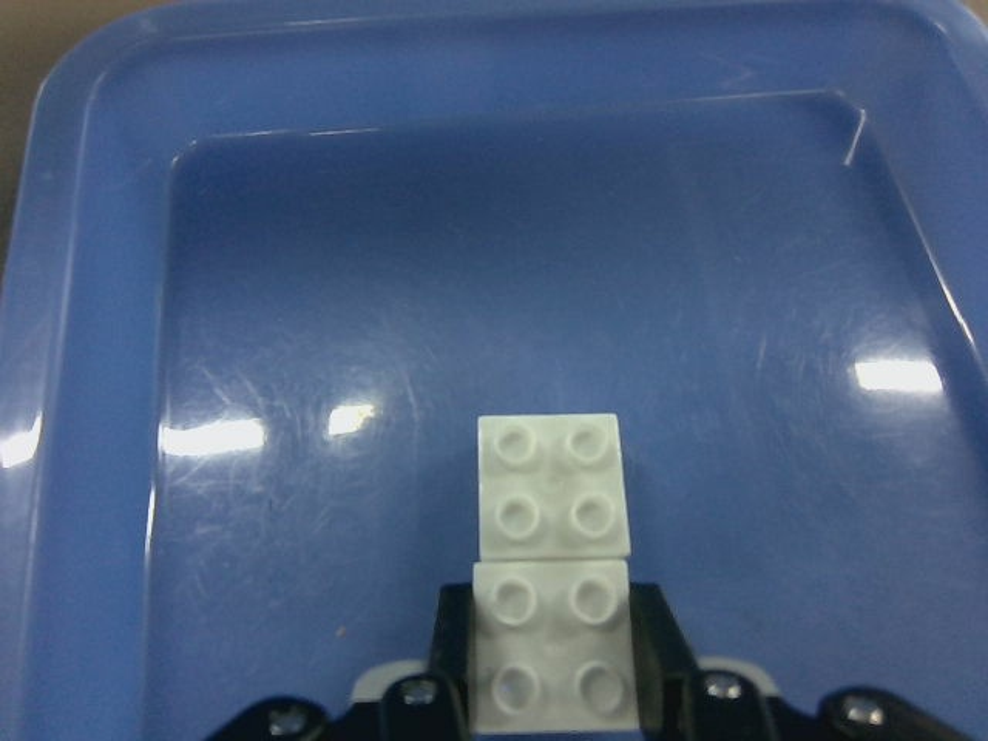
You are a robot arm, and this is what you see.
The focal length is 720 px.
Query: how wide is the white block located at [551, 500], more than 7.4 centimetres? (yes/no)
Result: No
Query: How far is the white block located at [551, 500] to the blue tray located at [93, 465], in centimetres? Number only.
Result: 10.1
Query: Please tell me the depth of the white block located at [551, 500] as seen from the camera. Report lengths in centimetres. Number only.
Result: 15.3
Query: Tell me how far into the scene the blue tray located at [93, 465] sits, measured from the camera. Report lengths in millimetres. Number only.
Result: 158
